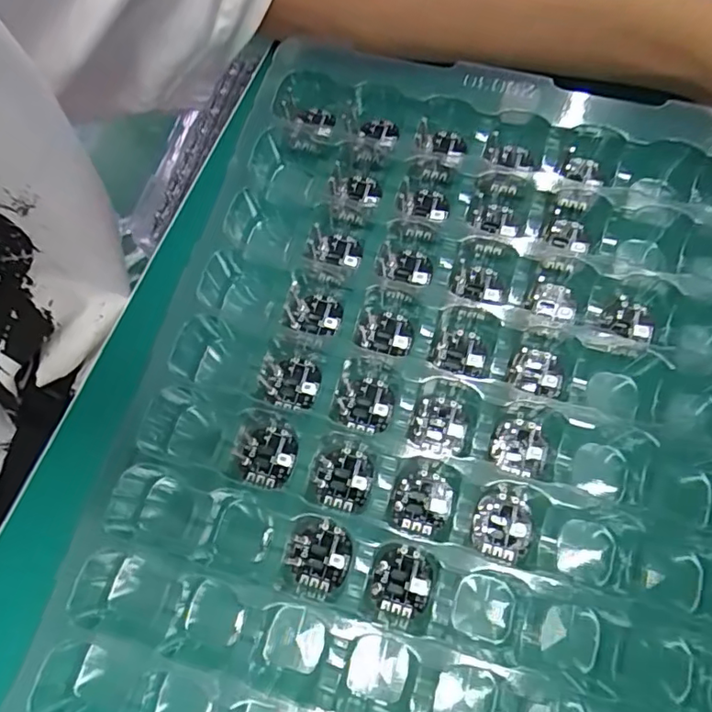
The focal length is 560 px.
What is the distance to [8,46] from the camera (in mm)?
206

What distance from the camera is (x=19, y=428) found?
33.1 cm

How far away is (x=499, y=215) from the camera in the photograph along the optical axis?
25.4cm

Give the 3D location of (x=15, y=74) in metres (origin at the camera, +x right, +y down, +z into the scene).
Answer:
(-0.129, -0.106, 0.213)

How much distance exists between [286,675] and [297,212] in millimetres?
188

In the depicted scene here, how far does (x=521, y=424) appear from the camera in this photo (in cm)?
22.9

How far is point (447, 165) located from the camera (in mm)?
251

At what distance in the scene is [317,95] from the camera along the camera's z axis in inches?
10.71

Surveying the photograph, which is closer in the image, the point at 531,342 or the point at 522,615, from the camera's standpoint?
the point at 522,615

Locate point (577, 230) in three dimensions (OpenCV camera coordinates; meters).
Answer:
(0.098, -0.056, 0.250)

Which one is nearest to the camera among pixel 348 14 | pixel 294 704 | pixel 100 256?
pixel 294 704

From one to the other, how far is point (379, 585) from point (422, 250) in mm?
142

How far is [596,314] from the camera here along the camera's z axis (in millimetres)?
233

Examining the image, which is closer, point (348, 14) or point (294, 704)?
point (294, 704)

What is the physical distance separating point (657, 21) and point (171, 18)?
8.17 inches

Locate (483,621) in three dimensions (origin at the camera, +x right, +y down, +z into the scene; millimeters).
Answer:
(47, 99, 211)

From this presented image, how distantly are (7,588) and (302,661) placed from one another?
14.9cm

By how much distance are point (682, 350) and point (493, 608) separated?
0.135m

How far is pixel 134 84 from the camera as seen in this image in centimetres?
28.7

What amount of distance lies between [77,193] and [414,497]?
0.208m

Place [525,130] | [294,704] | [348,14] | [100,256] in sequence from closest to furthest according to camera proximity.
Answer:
[294,704] < [525,130] < [100,256] < [348,14]

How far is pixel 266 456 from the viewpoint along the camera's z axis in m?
0.229

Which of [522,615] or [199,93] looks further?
[199,93]
